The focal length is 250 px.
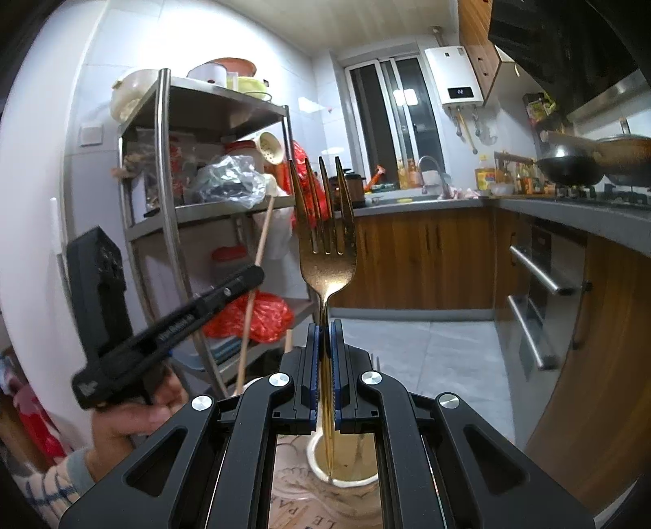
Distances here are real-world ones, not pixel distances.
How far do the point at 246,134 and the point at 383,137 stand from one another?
1.451 m

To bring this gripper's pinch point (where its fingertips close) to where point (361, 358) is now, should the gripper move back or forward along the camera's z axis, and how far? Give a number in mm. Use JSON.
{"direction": "back", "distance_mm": 36}

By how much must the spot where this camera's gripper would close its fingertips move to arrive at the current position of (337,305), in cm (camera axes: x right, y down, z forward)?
(8.2, 24.0, 174.8)

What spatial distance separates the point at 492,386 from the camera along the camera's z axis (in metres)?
0.865

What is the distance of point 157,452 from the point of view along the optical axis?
4.2 cm

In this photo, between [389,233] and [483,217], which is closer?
[483,217]

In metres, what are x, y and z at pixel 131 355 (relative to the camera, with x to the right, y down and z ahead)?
(-0.111, 0.049, 0.104)

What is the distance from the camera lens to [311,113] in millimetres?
1802

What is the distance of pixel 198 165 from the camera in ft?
2.358

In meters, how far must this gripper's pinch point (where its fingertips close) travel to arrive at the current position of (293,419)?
0.065

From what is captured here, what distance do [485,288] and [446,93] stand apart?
1.461 m

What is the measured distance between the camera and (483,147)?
1.516 m

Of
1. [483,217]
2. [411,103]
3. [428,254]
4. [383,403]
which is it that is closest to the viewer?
[383,403]

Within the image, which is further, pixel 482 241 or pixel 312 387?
pixel 482 241

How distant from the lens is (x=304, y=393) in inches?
2.95

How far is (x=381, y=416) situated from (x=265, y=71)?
187.0 centimetres

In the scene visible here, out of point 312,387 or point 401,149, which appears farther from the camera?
point 401,149

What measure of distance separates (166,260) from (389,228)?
4.136ft

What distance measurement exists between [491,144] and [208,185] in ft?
6.512

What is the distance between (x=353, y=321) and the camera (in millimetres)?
1814

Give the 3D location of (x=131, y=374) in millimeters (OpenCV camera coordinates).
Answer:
(-113, 61, 103)

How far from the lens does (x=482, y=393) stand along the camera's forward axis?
2.804 ft

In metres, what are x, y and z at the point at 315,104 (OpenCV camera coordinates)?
(-0.096, -1.433, 1.840)

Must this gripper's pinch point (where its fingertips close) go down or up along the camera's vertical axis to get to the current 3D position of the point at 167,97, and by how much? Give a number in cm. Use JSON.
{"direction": "up", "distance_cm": 46.0}

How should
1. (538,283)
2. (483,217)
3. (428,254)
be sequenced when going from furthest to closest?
1. (428,254)
2. (483,217)
3. (538,283)

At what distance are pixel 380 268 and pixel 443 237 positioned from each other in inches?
18.35

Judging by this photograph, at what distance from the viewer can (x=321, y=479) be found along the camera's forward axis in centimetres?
14.9
